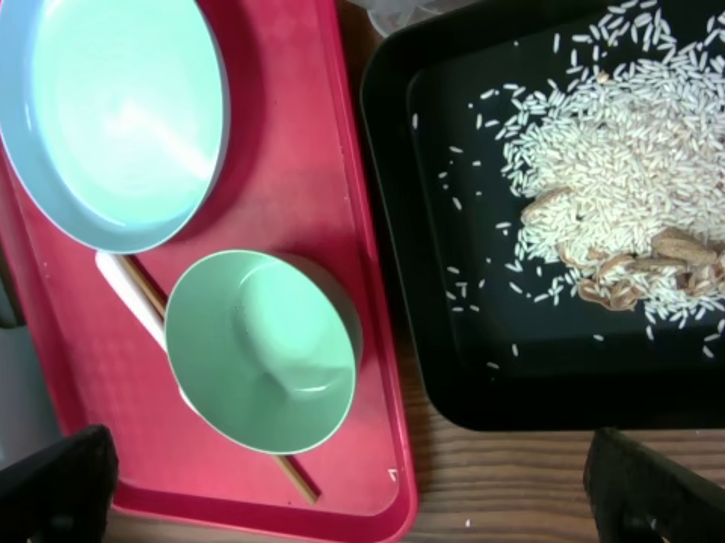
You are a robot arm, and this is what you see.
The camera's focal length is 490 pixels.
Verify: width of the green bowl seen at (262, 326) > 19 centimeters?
No.
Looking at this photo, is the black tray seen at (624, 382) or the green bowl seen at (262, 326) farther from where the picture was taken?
The green bowl.
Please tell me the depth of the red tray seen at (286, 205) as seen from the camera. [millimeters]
Approximately 288 millimeters.
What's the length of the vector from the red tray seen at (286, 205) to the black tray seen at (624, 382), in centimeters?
Approximately 20.2 centimeters.
